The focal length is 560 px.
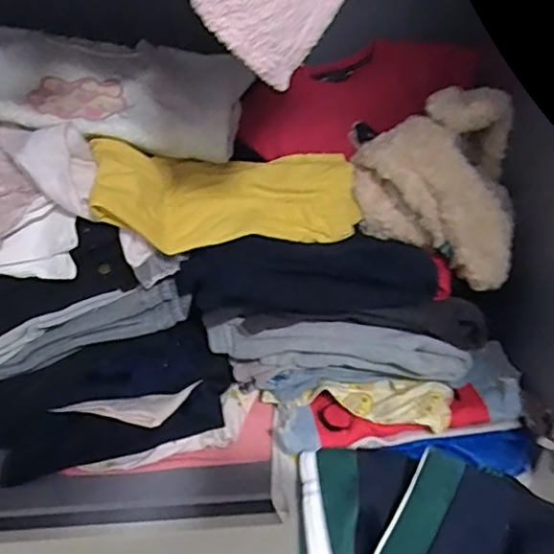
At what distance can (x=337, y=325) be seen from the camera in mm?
720

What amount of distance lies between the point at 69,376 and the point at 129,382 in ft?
0.270

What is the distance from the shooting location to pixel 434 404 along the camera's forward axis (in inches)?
28.21

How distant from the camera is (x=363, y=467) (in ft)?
0.971

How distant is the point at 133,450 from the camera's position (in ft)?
2.515

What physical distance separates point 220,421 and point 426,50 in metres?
0.642

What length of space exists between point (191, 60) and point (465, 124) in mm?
411

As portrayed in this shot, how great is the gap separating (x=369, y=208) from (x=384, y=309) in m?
0.144

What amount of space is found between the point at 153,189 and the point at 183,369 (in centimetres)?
25.4

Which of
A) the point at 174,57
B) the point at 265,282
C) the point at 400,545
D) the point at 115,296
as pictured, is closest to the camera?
the point at 400,545

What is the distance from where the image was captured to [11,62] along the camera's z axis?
737 mm

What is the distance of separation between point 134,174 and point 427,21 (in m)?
0.519

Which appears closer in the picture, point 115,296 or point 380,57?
point 115,296

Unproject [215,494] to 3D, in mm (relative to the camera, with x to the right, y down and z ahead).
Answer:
(-84, 296, 771)

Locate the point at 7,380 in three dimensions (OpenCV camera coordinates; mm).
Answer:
(-359, 138, 751)

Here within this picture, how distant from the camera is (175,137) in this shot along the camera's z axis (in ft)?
2.348

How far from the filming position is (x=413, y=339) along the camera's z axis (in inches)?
27.67

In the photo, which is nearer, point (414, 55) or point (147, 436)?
point (147, 436)

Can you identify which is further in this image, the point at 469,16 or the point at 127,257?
the point at 469,16

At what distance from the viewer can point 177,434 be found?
773 mm

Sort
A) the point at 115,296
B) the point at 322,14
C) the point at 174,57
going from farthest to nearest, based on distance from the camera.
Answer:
the point at 174,57 > the point at 115,296 > the point at 322,14

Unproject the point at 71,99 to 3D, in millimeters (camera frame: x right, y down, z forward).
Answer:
(-262, -226, 719)

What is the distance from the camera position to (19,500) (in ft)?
2.513
